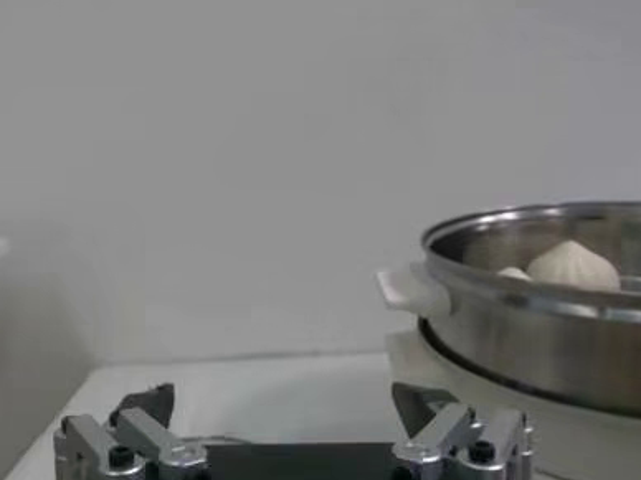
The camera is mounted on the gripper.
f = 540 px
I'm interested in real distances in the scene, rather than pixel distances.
How far do you reckon pixel [261, 348] is from pixel [71, 126]?

About 398 mm.

For this image, determine the depth of pixel [261, 348].

About 765 mm.

Which is farther from the spot the photo was taken from, pixel [595, 301] or pixel [185, 80]?

Pixel [185, 80].

I need the actual distance from pixel [129, 117] to pixel [417, 292], not the on-screen one.

About 470 mm.

